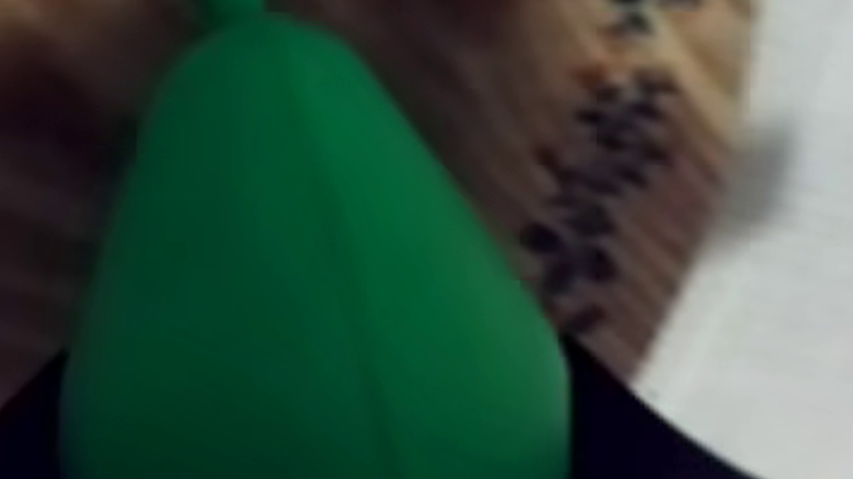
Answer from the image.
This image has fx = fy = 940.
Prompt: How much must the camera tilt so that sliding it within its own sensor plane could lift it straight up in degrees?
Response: ~58°

